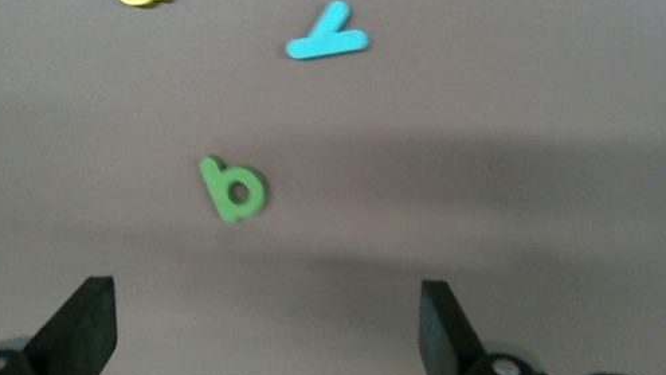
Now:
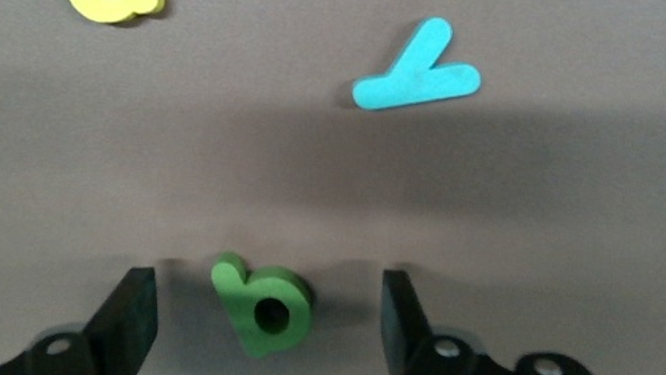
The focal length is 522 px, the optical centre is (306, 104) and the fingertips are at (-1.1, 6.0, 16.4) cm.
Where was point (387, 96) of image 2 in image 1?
[307, 50]
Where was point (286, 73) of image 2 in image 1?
[247, 37]
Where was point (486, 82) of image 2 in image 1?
[373, 41]
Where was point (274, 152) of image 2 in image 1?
[238, 87]
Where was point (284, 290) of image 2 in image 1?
[246, 177]
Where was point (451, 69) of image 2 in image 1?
[349, 33]
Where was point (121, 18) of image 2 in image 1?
[144, 2]
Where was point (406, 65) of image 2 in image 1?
[320, 30]
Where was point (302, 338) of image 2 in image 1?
[258, 206]
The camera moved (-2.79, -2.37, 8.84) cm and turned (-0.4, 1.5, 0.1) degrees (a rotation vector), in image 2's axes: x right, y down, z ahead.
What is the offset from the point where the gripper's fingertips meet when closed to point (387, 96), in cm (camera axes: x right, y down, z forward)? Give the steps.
Match in image 1: (307, 50)
Lens distortion: small
Without the rotation = (307, 50) rotated by (0.4, -1.5, -0.1) degrees = (293, 46)
Shift in x = 293 - 387 = -94 px
Pixels from centre = 293 - 306 = -13 px
Depth = (focal length * move right - pixels from centre * move ahead) / shift = (522 * (-2.79) - (-13) * 8.84) / (-94) = (-1456.38 - (-114.92)) / (-94) = -1341.46 / (-94) = 14.3 cm
Right of the camera = (x - centre x) * depth / focal length = (387 - 306) * 14.3 / 522 = 2.2 cm
Down from the camera = (y - centre y) * depth / focal length = (96 - 104) * 14.3 / 522 = -0.2 cm
Offset = (right, down, depth) - fingertips = (2.2, -0.2, 14.3) - (-1.1, 6.0, 16.4) = (3.3, -6.2, -2.1) cm
Between the fingers? no
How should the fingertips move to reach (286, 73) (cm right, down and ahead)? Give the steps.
Match in image 1: (247, 37)
Lens distortion: small
Without the rotation = (247, 37) rotated by (0.4, -1.5, -0.1) degrees = (233, 33)
Shift in x = 233 - 286 = -53 px
Pixels from centre = 233 - 306 = -73 px
Depth = (focal length * move right - pixels from centre * move ahead) / shift = (522 * (-2.79) - (-73) * 8.84) / (-53) = (-1456.38 - (-645.32)) / (-53) = -811.06 / (-53) = 15.3 cm
Right of the camera = (x - centre x) * depth / focal length = (286 - 306) * 15.3 / 522 = -0.6 cm
Down from the camera = (y - centre y) * depth / focal length = (73 - 104) * 15.3 / 522 = -0.9 cm
Offset = (right, down, depth) - fingertips = (-0.6, -0.9, 15.3) - (-1.1, 6.0, 16.4) = (0.5, -6.9, -1.1) cm
Between the fingers? no
